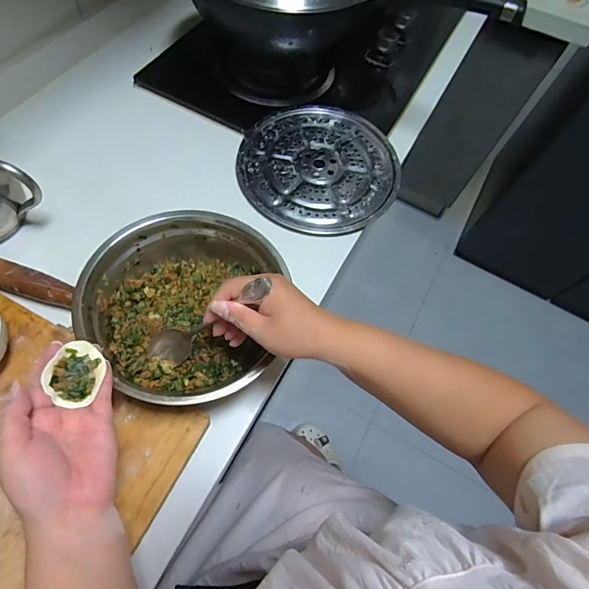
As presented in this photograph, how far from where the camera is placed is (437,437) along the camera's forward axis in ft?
1.236

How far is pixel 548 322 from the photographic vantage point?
4.854 feet

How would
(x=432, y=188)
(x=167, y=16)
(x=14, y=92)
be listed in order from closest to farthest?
(x=14, y=92) < (x=167, y=16) < (x=432, y=188)

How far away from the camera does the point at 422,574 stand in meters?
0.248

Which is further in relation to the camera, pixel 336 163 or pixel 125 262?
pixel 336 163

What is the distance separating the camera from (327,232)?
56.6 cm

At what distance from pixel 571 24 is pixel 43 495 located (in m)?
1.368

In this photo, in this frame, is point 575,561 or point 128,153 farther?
point 128,153

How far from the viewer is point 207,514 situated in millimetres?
691

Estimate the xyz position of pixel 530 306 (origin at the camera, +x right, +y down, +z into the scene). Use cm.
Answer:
(84.9, 4.6, 145.2)

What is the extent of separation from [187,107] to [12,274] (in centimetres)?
39.8

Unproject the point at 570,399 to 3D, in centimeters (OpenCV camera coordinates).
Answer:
(106.5, 40.9, 155.2)

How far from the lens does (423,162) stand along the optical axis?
1512 mm

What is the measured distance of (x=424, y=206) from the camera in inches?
65.73

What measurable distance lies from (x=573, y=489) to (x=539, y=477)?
0.079 feet

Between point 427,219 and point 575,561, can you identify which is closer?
point 575,561

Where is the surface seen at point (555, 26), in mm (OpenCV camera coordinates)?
(659, -679, 1047)

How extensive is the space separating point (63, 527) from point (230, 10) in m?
0.634

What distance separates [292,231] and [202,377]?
25.9 cm

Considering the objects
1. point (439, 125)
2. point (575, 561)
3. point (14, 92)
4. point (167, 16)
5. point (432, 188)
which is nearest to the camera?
point (575, 561)

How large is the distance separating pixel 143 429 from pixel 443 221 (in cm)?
155.2

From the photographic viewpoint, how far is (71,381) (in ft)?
1.036

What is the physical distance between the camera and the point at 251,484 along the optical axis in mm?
696
